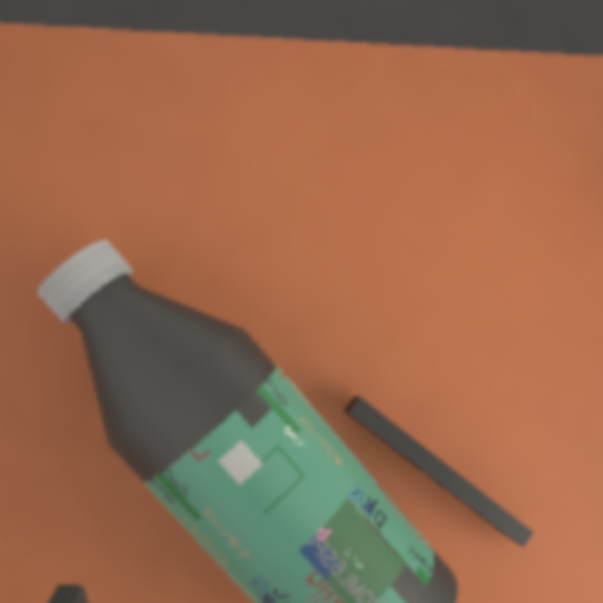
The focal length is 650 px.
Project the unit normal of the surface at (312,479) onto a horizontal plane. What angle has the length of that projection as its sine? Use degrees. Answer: 26 deg
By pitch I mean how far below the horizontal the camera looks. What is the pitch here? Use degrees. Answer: 80 deg
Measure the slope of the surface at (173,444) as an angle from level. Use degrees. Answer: 23 deg
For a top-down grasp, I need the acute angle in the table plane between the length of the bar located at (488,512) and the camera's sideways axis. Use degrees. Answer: 38 deg
